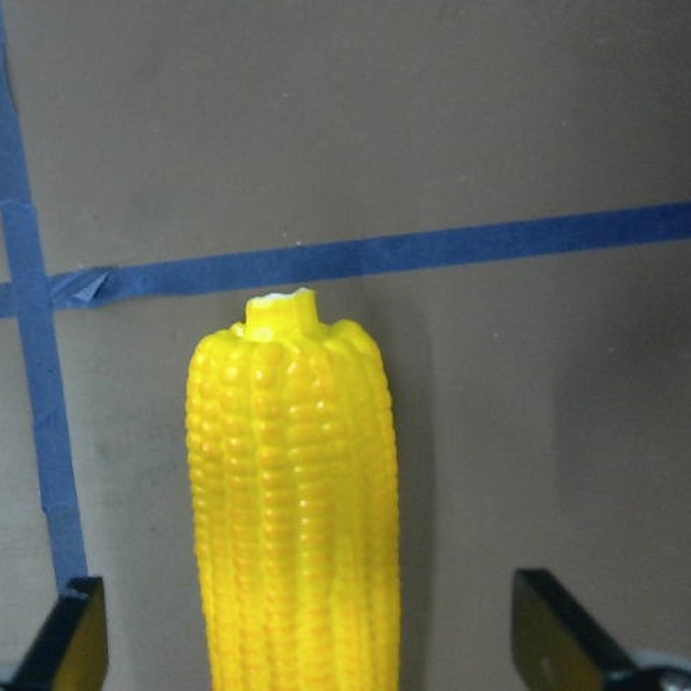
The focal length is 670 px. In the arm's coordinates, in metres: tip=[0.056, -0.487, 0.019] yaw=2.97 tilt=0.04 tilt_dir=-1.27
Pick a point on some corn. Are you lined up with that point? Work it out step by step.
Corn: at (291, 442)
Spot straight below the gripper: (304, 588)
Gap right in the image ~ -0.003 m
Gap up in the image ~ 0.039 m
Image right, in the arm's axes = (cos(yaw), sin(yaw)) = (cos(2.97), sin(2.97)) = (-0.985, 0.171)
Image up, in the arm's axes = (-sin(yaw), cos(yaw)) = (-0.171, -0.985)
Move = gap right * image right + gap up * image up = -0.003 * (-0.985, 0.171) + 0.039 * (-0.171, -0.985) = (-0.004, -0.039) m
New position = tip + move = (0.056, -0.487) + (-0.004, -0.039) = (0.052, -0.526) m
Length of the move = sqrt((-0.004)**2 + (-0.039)**2) = 0.039 m
Lined up (within 0.02 m)? 0.039 >= 0.02, so no
